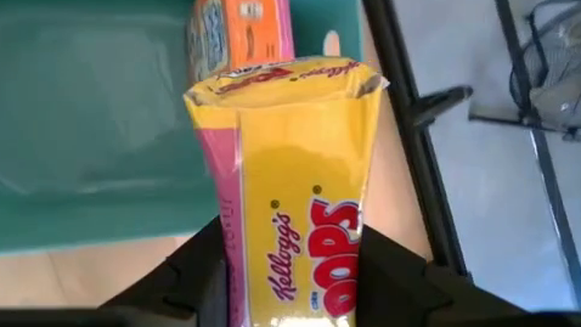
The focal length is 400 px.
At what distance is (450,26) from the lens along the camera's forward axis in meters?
1.503

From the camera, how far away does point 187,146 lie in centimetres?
32.1

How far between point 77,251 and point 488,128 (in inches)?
62.01

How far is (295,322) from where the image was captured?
0.281ft

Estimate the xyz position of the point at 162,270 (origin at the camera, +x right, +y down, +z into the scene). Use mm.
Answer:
(-23, 19, 69)

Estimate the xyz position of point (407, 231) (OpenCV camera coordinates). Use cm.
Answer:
(11.5, 6.8, 40.6)

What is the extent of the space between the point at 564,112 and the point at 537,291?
752 millimetres

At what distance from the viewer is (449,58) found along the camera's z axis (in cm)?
149.7

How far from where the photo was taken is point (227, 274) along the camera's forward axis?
0.082 metres

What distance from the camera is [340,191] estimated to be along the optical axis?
0.078 m

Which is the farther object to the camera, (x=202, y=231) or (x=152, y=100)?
(x=152, y=100)

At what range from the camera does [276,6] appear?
0.726 feet

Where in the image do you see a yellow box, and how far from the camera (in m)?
(295, 225), 0.079 m

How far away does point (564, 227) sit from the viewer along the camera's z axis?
5.641 feet

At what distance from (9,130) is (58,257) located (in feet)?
0.336

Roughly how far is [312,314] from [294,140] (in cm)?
3.8

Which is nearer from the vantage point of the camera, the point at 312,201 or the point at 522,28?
the point at 312,201

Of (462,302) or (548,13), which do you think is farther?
(548,13)
